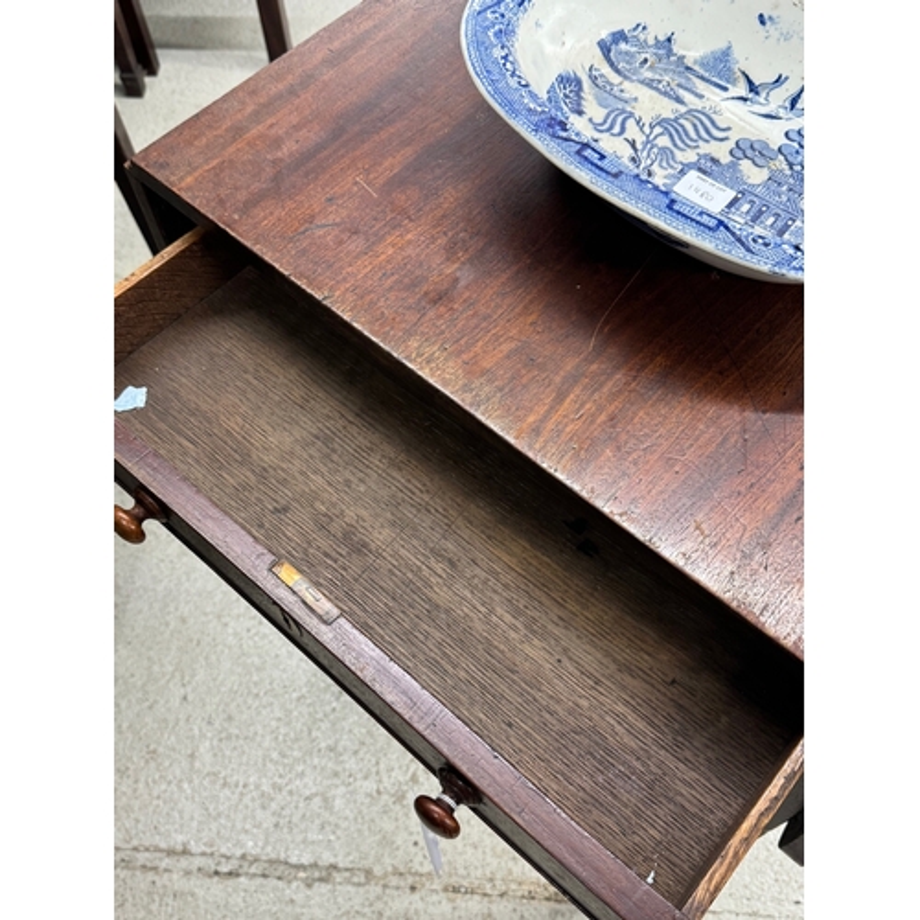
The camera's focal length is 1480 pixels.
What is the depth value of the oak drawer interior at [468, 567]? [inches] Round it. 37
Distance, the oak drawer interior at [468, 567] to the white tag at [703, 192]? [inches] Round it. 12
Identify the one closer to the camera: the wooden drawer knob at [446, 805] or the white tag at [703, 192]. wooden drawer knob
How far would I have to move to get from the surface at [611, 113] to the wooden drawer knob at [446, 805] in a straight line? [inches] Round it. 20
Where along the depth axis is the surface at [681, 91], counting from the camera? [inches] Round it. 42
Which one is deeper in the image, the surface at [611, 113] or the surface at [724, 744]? surface at [611, 113]
